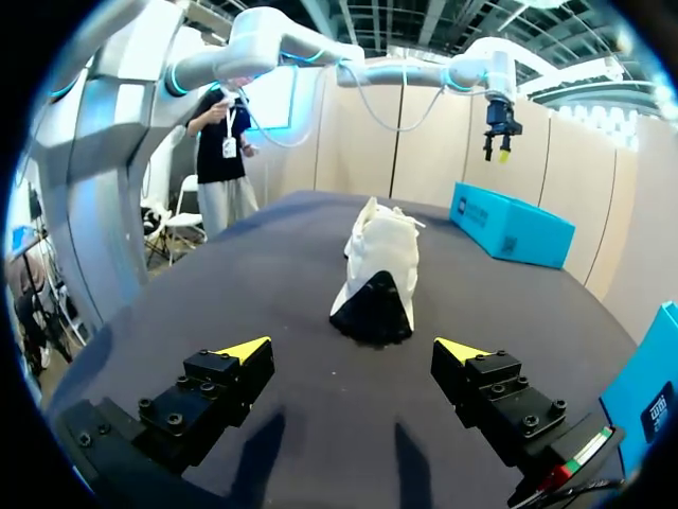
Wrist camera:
Operator: In terms of distance to the camera, which is greater: the spot at (275, 99) or the sneaker @ (378, 271)?
Robot: The spot at (275, 99).
Operator: So how far away from us is the spot at (238, 252) in this picture?
Robot: 36.2 centimetres.
Operator: Tell me how far it is between the sneaker @ (378, 271) and the spot at (275, 99).
Robot: 213.7 centimetres.
Operator: What distance is the spot at (344, 186) from the camera at?
Robot: 184.6 centimetres.
Operator: What's the depth to the spot at (287, 363)?
Robot: 18.1 centimetres.
